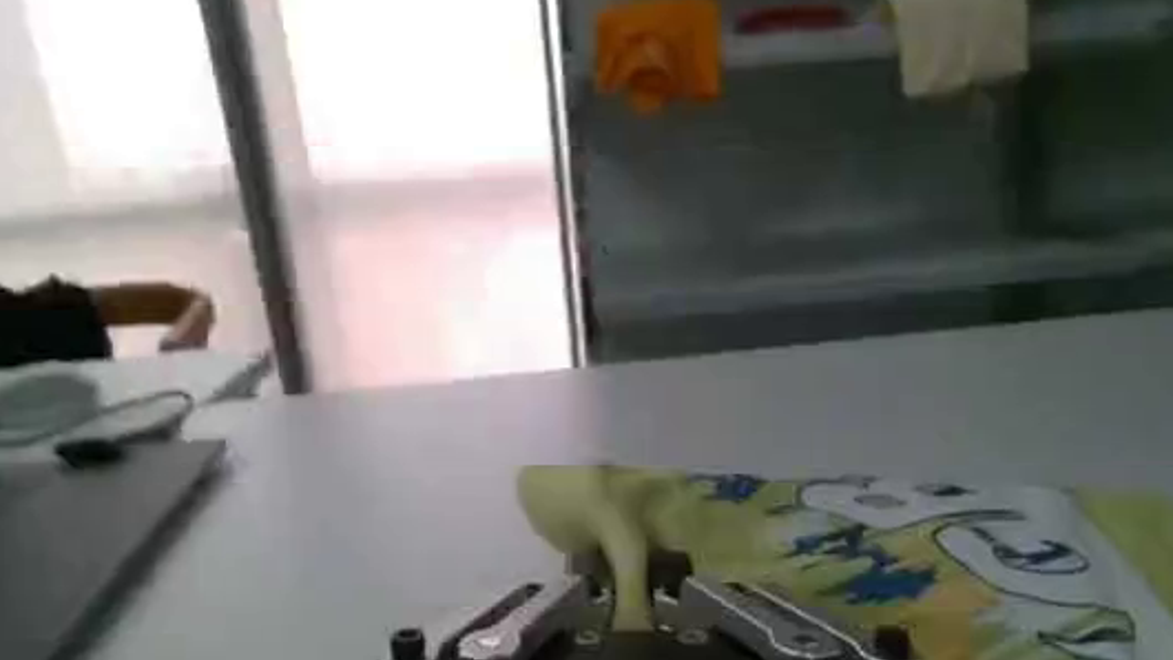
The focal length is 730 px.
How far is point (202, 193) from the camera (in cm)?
169.0
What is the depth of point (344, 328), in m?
1.78
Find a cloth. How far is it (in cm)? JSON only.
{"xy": [656, 36], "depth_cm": 104.2}
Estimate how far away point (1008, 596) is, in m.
0.28
